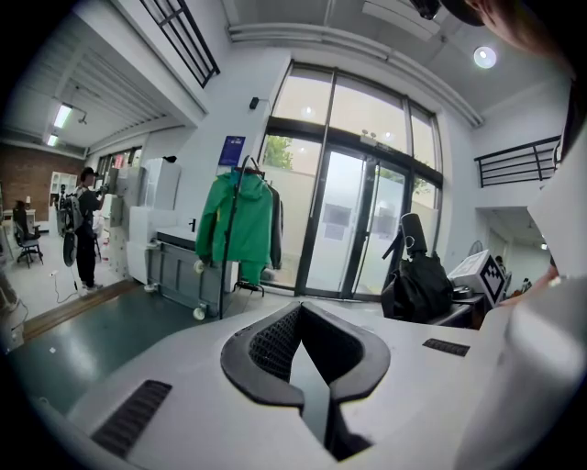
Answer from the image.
(1) Distance of the surface at column 279, row 276 from the lens?
Solution: around 2.17 meters
(2) Distance of the umbrella at pixel column 414, row 235 from the lens?
Solution: around 0.17 meters
(3) Distance of the surface at column 194, row 304 from the lens?
Solution: around 1.27 meters
